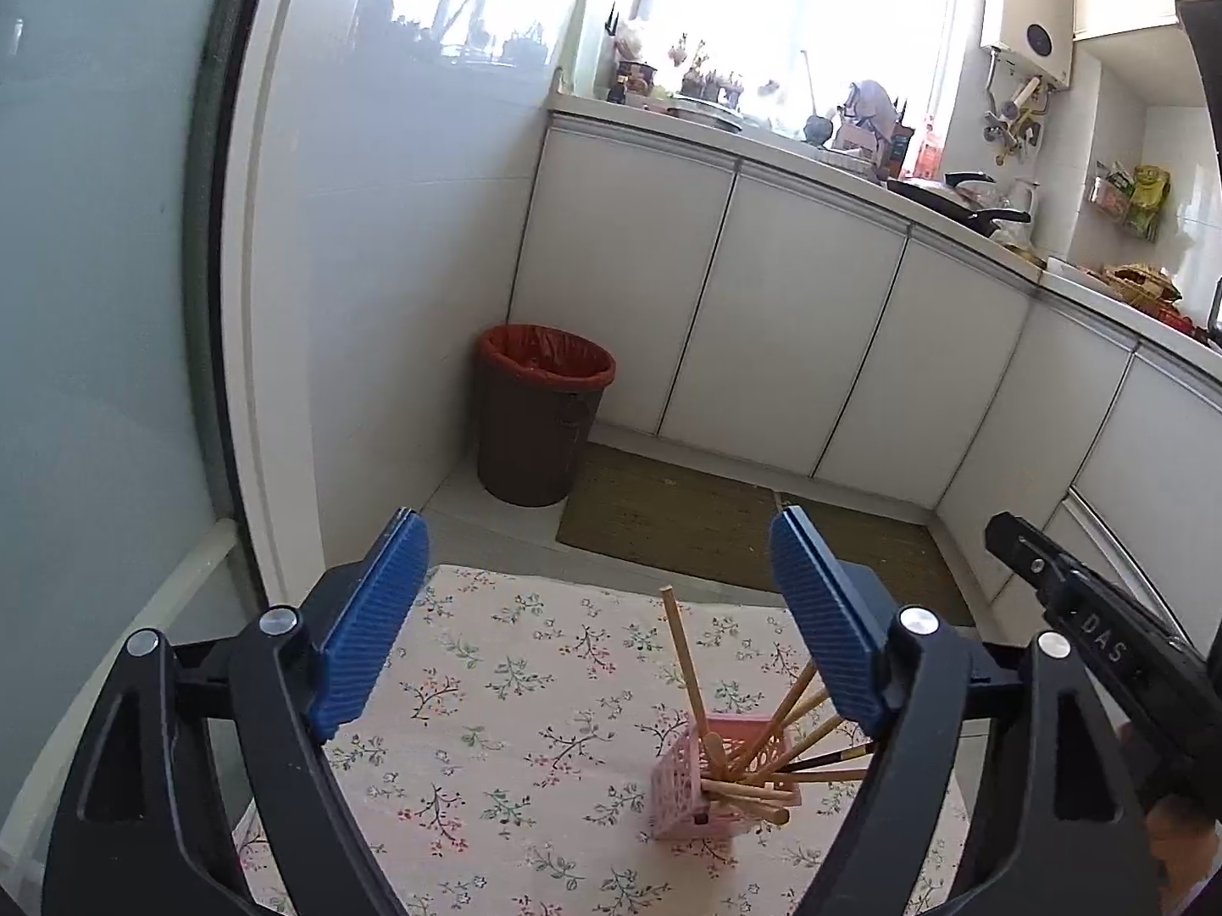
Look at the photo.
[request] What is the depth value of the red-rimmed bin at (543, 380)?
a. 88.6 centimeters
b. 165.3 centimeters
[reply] a
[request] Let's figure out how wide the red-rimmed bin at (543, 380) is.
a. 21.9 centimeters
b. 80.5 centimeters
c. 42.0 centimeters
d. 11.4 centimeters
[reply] a
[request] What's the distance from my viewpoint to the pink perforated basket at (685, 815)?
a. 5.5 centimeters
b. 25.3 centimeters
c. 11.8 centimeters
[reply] b
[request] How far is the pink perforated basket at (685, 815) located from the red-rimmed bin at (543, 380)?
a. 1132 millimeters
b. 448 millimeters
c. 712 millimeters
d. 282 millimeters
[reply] c
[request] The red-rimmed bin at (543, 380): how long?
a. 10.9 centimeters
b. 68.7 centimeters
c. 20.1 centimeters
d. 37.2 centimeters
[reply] d
